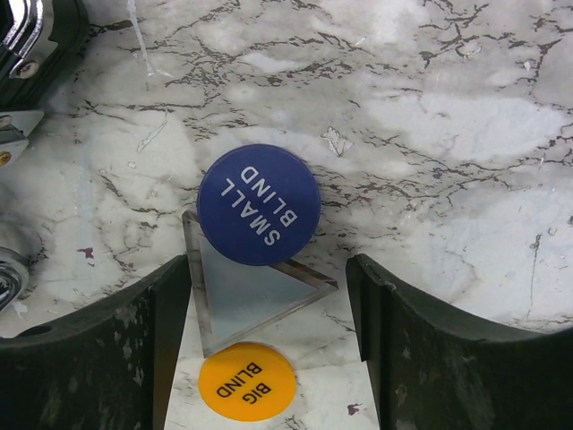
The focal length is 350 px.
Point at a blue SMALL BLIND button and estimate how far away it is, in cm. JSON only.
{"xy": [260, 196], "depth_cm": 13.1}
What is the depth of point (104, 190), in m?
0.14
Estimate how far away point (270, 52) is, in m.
0.12
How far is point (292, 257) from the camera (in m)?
0.15
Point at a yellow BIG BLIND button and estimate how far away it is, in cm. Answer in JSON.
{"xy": [247, 381], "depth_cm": 17.3}
